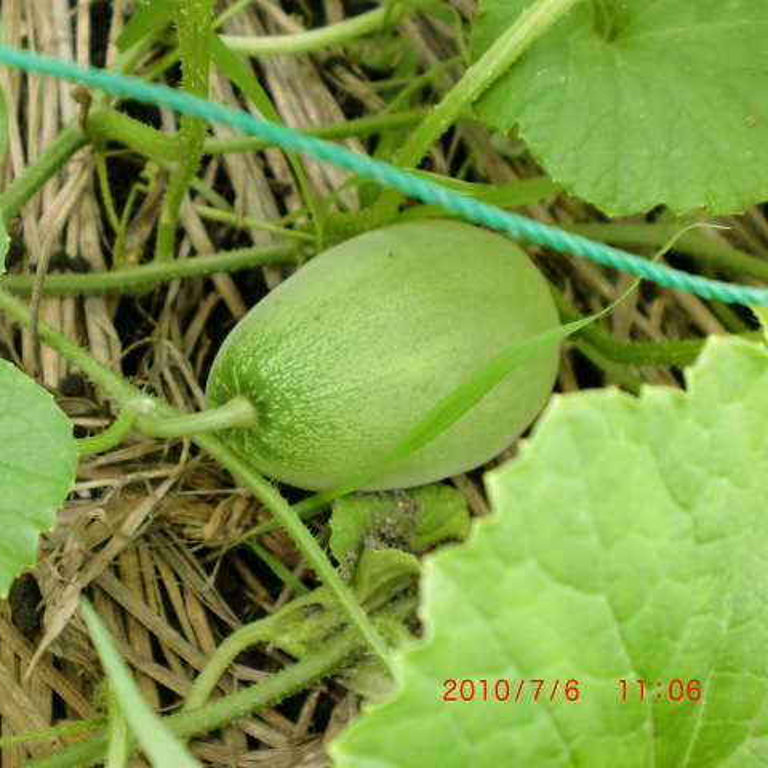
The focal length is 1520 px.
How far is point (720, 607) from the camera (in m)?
0.391
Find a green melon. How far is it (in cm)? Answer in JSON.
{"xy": [386, 356], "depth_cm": 50.6}
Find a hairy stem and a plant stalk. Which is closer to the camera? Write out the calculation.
Hairy stem: pixel (157, 272), depth ≈ 56.7 cm
Plant stalk: pixel (224, 460), depth ≈ 51.2 cm
Depths: 51.2 < 56.7
Closer: plant stalk
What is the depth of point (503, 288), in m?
0.519
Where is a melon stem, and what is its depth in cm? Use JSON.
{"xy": [197, 420], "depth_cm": 49.7}
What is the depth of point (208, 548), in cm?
56.8
